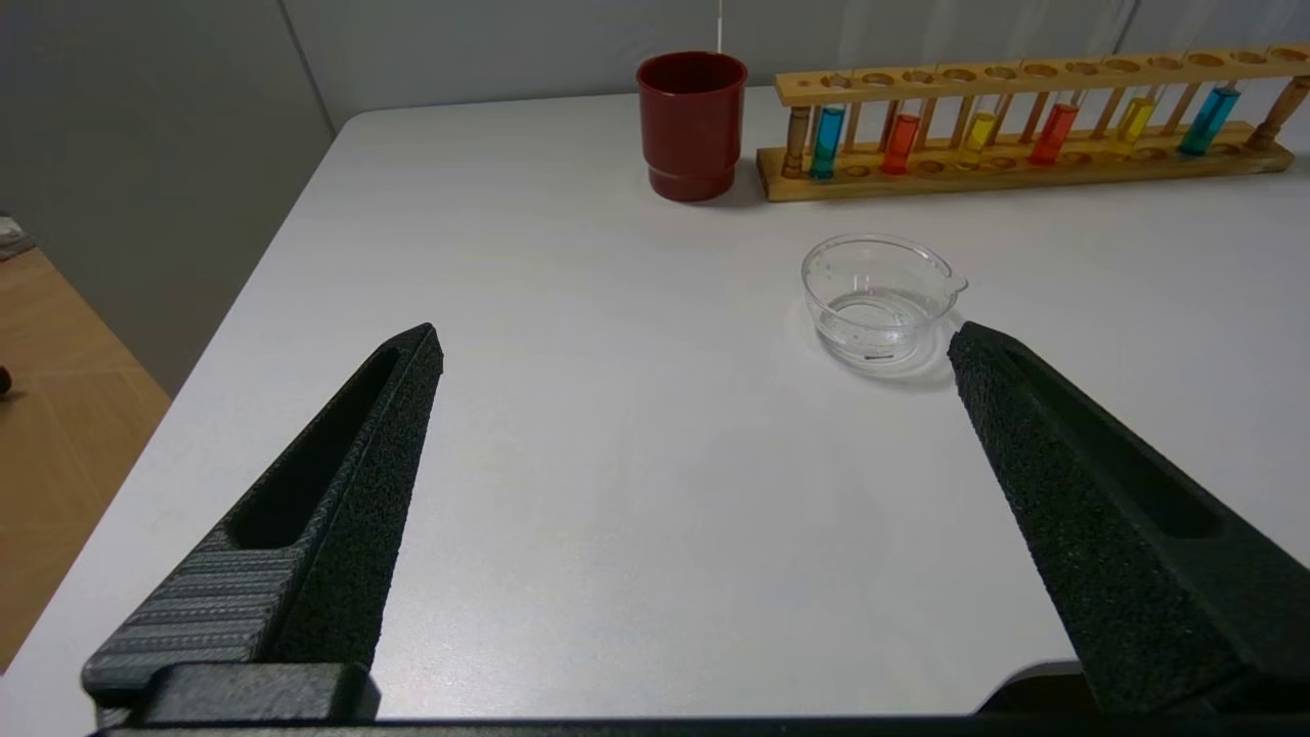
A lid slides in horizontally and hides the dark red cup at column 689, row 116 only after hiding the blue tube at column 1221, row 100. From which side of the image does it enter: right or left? right
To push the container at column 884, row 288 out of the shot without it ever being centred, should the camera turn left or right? left
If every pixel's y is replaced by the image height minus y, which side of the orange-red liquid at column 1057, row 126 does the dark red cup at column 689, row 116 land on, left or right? left
